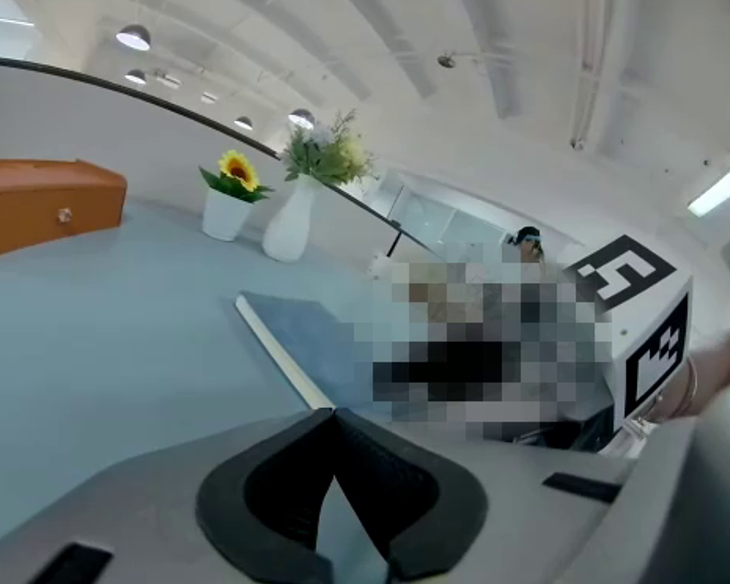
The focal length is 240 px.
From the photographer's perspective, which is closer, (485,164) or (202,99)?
(485,164)

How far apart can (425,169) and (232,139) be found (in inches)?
154.25

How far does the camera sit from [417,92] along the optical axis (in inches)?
139.11

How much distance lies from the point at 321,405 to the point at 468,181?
409.6 centimetres

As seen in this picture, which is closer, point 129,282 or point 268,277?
point 129,282

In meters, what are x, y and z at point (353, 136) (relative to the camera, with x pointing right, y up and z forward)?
(-0.018, 0.349, 0.478)

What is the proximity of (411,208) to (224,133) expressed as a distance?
4.969m

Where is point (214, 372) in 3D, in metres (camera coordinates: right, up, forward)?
(-0.117, -0.064, 0.159)

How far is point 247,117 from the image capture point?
442.1cm

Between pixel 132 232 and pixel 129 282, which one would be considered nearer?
pixel 129 282

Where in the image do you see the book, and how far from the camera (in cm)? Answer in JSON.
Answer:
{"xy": [320, 332], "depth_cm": 28.4}

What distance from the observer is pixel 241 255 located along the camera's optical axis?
0.422 meters

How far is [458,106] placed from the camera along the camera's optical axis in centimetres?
343.3

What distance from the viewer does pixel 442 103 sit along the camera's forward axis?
3.558m

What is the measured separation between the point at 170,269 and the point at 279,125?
233.18 inches

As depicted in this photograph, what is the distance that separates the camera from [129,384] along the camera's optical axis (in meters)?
0.103

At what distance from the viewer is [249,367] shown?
0.186m

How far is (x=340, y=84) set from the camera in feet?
12.586
